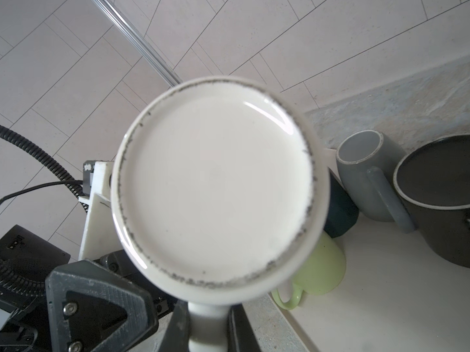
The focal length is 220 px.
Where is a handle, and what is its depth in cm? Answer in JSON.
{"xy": [382, 186], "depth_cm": 24.7}
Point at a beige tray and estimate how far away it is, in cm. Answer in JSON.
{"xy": [410, 308], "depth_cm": 23.0}
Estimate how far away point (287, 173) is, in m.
0.066
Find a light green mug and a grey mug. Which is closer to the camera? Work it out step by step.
Light green mug: at (317, 278), depth: about 28.3 cm
Grey mug: at (369, 155), depth: about 25.1 cm
Comparison: 25.1 < 28.3
Answer: grey mug
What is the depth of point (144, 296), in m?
0.110
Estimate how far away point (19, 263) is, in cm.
19.1
